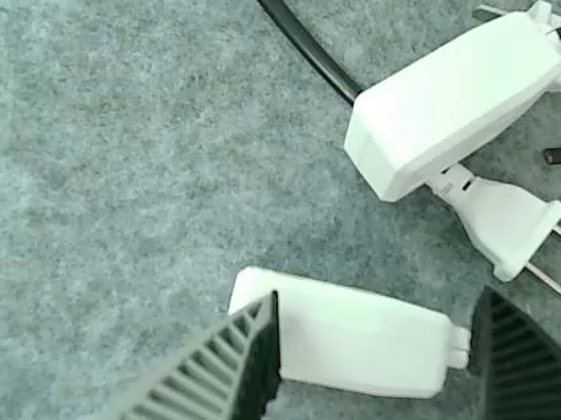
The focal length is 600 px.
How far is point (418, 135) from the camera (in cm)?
13.4
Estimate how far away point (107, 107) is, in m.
0.156
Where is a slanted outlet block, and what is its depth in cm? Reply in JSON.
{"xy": [450, 107], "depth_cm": 13.5}
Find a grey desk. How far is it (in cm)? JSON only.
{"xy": [81, 87], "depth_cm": 15.6}
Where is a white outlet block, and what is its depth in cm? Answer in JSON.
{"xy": [351, 349], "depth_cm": 13.0}
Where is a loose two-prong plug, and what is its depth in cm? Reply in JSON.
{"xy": [516, 235], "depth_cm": 15.4}
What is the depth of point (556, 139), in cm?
17.4
